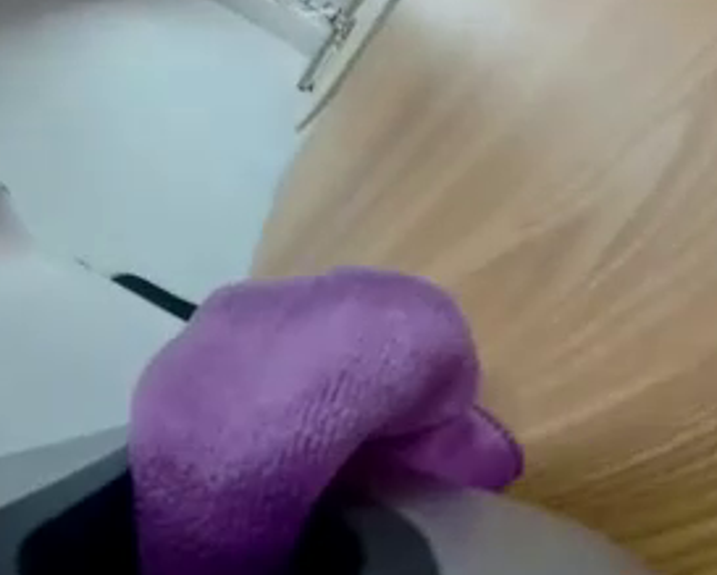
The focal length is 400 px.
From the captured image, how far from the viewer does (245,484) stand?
2.80 inches

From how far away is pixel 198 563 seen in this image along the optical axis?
7.2cm

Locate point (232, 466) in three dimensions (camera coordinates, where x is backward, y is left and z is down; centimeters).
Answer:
(-7.1, 2.2, 3.5)

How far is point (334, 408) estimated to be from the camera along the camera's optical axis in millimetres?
76

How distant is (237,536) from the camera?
7.2 centimetres

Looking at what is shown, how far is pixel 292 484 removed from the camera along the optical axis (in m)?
0.07

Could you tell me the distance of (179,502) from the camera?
0.07 meters

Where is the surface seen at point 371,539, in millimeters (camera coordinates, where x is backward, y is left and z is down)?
(-68, -5, 44)

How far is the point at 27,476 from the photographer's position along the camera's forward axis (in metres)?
0.06

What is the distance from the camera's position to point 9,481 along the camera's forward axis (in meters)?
0.06

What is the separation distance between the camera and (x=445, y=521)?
0.07m
